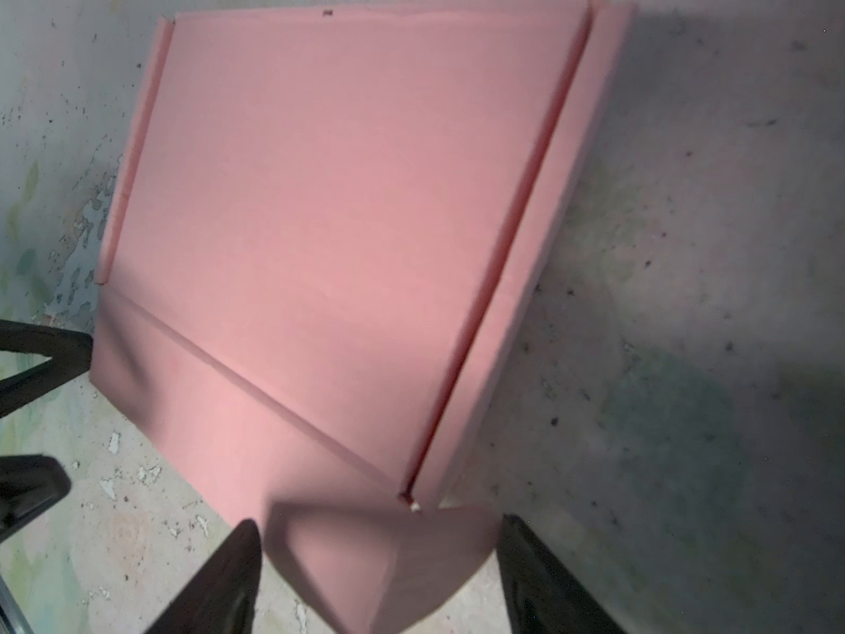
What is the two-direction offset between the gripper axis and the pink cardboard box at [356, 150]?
left by 0.1 inches and up by 3.3 inches
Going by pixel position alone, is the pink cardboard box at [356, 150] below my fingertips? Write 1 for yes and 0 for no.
0
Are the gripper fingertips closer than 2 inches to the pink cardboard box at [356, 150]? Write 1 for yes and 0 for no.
0
